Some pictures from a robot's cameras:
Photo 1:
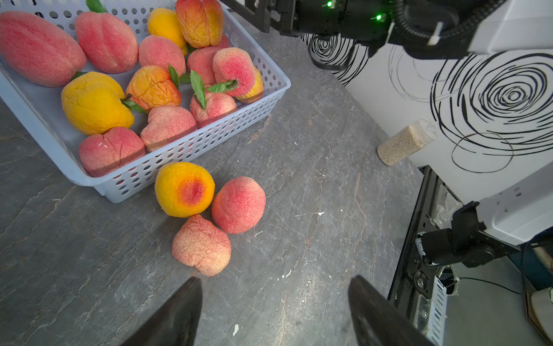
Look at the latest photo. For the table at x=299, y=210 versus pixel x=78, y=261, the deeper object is the table at x=299, y=210.
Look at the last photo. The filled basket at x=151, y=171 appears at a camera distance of 243 millimeters.
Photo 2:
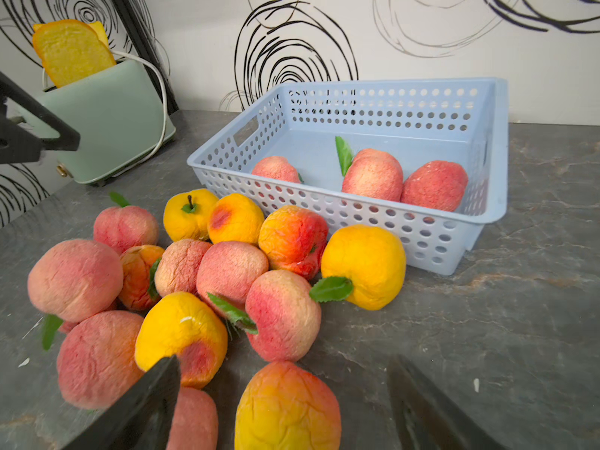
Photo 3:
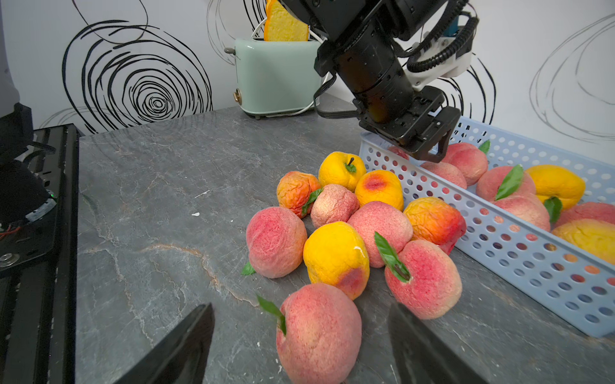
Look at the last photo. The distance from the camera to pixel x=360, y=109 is 294 millimeters.
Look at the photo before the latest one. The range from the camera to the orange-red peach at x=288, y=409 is 144 millimeters.
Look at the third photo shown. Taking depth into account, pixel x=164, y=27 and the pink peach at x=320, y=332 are 698 millimeters apart.
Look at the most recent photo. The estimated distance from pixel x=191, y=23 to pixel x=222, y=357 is 690 millimeters.
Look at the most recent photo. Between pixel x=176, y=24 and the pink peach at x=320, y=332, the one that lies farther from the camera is pixel x=176, y=24.
